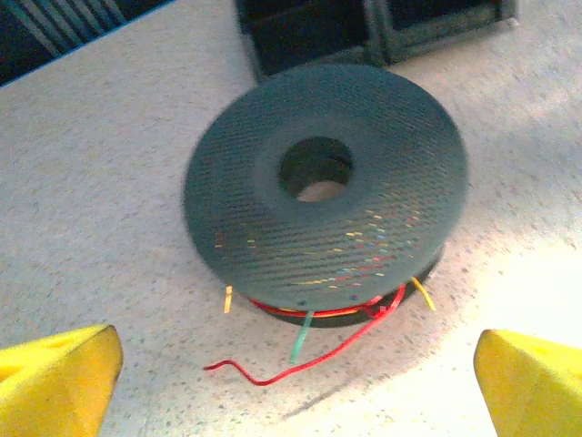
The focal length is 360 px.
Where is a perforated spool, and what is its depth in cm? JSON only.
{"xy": [336, 252], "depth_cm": 21.7}
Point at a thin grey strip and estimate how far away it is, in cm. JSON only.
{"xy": [43, 41], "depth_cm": 50.7}
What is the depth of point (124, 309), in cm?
30.5
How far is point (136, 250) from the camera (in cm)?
32.9
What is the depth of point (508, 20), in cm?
31.6
